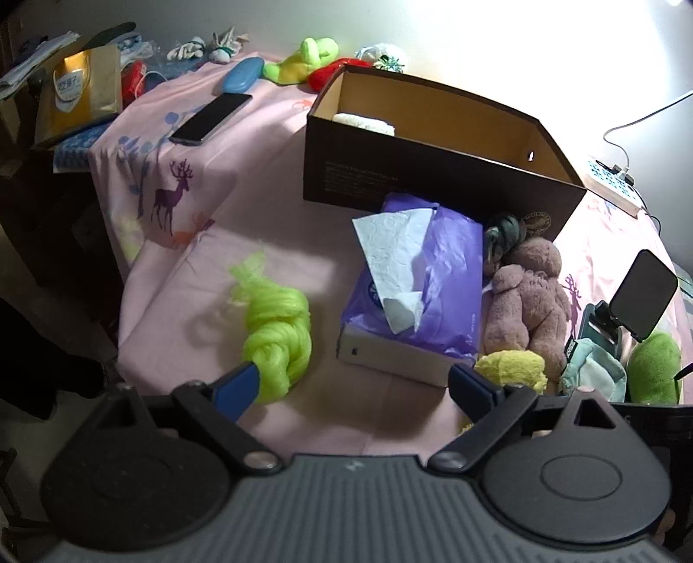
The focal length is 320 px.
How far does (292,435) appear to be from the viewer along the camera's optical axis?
0.220 metres

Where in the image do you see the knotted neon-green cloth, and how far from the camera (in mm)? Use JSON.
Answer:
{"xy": [277, 338], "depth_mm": 220}

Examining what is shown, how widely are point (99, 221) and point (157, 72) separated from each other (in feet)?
2.139

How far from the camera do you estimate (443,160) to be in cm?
28.5

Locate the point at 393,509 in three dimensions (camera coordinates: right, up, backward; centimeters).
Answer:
(0.6, -3.7, -4.5)

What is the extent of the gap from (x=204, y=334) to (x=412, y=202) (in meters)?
0.220

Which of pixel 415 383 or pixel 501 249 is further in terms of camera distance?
pixel 501 249

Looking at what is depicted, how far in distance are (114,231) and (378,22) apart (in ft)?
2.352

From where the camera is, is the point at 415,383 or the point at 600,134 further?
the point at 600,134

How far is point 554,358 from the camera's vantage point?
250 mm

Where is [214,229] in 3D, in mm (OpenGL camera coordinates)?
(-155, 63, -325)

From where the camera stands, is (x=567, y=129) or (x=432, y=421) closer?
(x=432, y=421)

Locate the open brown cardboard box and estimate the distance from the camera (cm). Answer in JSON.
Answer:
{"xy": [433, 186], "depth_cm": 31.4}

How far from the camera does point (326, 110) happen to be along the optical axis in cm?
37.0

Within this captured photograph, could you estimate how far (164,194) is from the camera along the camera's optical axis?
42.2 cm

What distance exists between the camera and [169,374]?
0.229m

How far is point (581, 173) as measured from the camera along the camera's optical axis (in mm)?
533

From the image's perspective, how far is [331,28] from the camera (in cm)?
59.9

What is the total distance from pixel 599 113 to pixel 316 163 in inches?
29.14
